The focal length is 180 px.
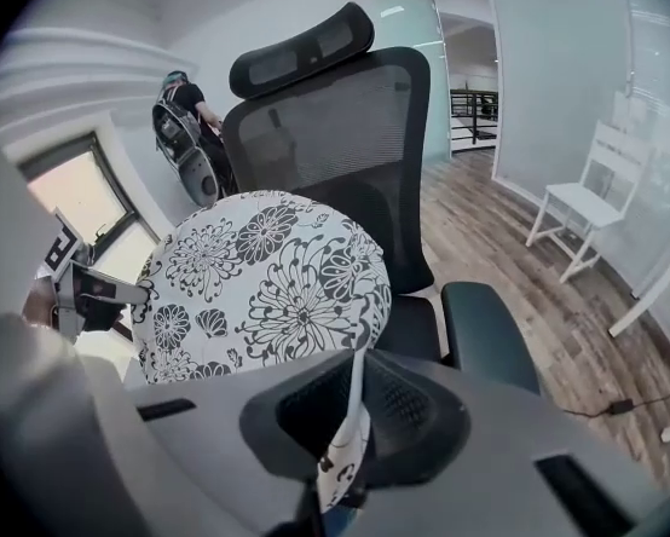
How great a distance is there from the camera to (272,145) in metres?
0.375

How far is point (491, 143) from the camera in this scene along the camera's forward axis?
6.559 feet

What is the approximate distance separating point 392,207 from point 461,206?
1.400 meters

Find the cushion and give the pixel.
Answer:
(266, 284)

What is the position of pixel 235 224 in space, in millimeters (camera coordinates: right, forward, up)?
(-140, 240, 60)

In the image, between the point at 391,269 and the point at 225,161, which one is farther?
the point at 225,161

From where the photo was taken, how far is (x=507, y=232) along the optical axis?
934 mm

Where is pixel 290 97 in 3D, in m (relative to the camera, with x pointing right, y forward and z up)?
(-0.110, 0.314, 0.375)

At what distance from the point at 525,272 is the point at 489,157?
7.451 ft

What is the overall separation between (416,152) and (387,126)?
0.076 meters

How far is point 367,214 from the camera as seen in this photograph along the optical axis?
36.7 centimetres

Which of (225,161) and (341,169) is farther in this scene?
(225,161)

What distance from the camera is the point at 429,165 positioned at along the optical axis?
2.033 metres

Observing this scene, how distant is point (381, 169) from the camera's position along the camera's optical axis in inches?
12.60

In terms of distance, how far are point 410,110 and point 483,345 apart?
0.392 metres

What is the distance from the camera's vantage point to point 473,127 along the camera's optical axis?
6.366ft

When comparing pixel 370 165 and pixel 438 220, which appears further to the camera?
pixel 438 220

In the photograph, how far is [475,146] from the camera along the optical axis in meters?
2.044
